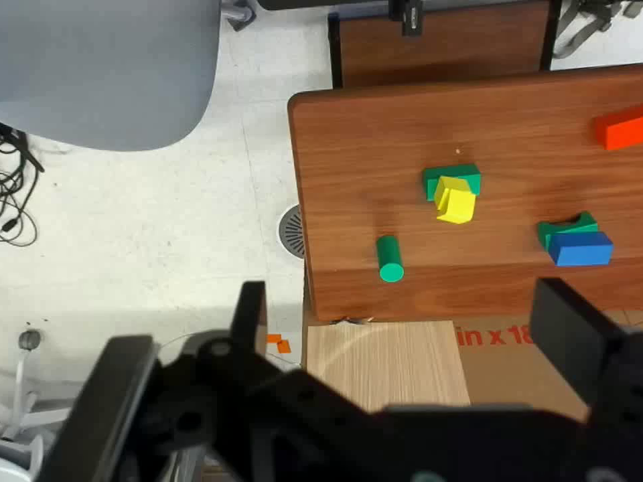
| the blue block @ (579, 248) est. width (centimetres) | 4.2 |
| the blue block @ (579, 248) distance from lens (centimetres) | 58.9 |
